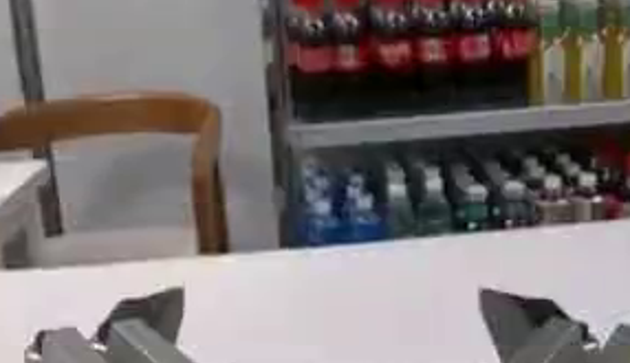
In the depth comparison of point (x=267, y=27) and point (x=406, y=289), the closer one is point (x=406, y=289).
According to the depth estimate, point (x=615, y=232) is 60 centimeters from the camera.
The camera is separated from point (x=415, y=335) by 47 centimeters.
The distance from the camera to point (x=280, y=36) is 128 centimeters.
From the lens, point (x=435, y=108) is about 134 centimeters away.
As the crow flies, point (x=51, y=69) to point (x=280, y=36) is 84 centimeters.
